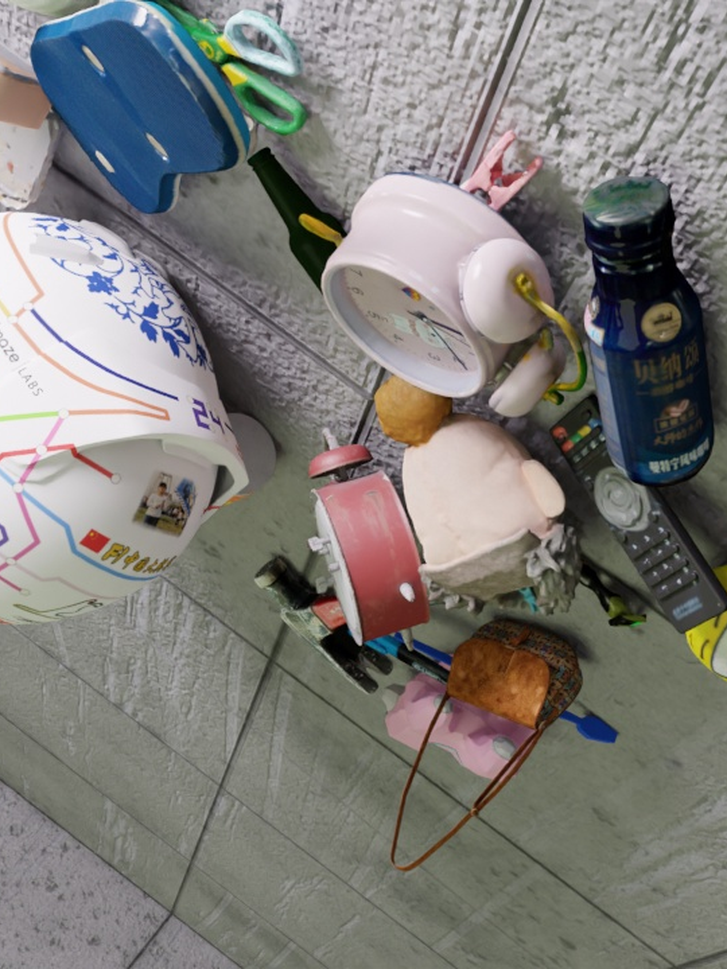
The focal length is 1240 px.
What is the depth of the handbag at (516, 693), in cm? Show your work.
Opposite edges: (562, 637), (388, 860)
Physical size ≈ 19.7 cm
Size in the image = √((562 − 388)² + (860 − 637)²) = 283 px
Distance from the camera = focal length × physical size / size in the image = 1240 × 19.7 / 283 = 86.3 cm
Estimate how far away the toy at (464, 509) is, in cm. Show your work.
Opposite edges: (404, 381), (472, 611)
Physical size ≈ 14.5 cm
Size in the image = √((472 − 404)² + (611 − 381)²) = 240 px
Distance from the camera = focal length × physical size / size in the image = 1240 × 14.5 / 240 = 74.9 cm
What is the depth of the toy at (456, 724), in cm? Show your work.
Opposite edges: (389, 700), (508, 763)
Physical size ≈ 11.0 cm
Size in the image = √((508 − 389)² + (763 − 700)²) = 135 px
Distance from the camera = focal length × physical size / size in the image = 1240 × 11.0 / 135 = 101.0 cm
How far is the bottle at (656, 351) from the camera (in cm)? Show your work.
Opposite edges: (619, 176), (670, 484)
Physical size ≈ 15.1 cm
Size in the image = √((670 − 619)² + (484 − 176)²) = 312 px
Distance from the camera = focal length × physical size / size in the image = 1240 × 15.1 / 312 = 60.0 cm
